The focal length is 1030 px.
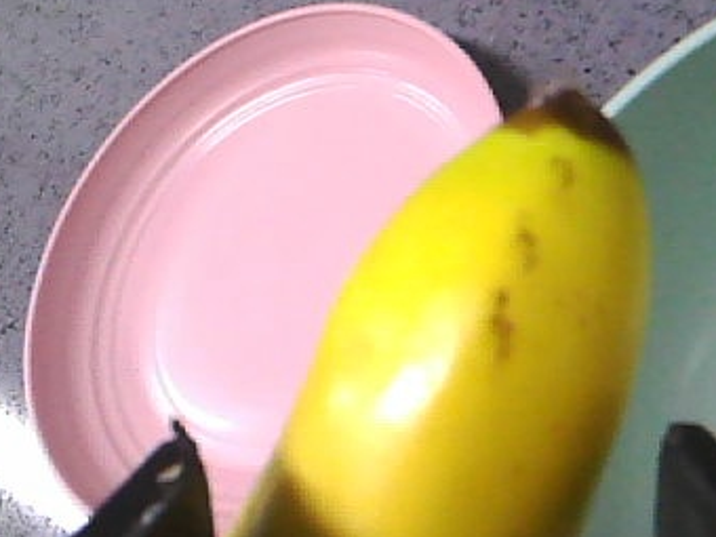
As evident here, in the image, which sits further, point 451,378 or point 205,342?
point 205,342

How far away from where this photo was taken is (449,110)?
34.3cm

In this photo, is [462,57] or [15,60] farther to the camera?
[15,60]

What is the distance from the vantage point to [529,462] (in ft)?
0.341

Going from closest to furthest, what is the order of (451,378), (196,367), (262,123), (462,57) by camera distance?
(451,378)
(462,57)
(196,367)
(262,123)

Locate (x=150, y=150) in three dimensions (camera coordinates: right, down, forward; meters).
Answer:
(-0.082, -0.047, 0.413)

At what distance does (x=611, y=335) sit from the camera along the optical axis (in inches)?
4.25

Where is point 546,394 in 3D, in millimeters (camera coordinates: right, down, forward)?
(19, 13, 104)

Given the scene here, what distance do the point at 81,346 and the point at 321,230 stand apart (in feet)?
0.333

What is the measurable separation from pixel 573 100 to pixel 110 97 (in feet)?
1.236

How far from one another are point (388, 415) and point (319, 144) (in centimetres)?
27.9

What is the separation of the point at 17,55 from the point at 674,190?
1.274 ft

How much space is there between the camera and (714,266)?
23.5 cm

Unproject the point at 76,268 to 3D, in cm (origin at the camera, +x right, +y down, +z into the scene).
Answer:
(-10.7, 0.0, 40.2)

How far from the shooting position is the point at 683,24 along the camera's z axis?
1.060 ft

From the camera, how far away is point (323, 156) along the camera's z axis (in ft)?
1.226

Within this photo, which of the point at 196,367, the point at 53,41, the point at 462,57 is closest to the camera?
the point at 462,57

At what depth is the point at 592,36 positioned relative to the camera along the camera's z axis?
340mm

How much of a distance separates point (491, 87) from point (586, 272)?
25.5cm

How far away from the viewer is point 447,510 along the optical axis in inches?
4.06

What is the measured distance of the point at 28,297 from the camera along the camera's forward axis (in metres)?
0.435

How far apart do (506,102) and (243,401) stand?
5.29 inches

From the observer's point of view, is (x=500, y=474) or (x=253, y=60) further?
(x=253, y=60)
